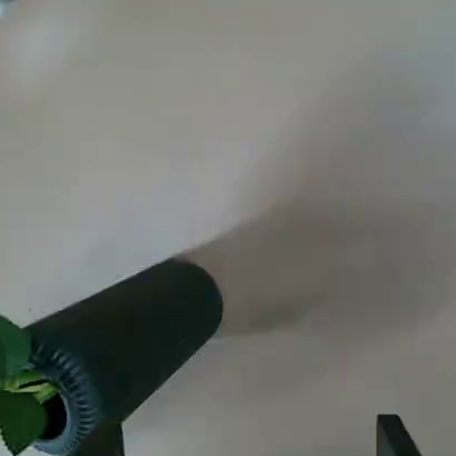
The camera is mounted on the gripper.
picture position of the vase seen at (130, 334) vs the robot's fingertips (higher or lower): higher
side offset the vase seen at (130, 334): left 9.4 centimeters
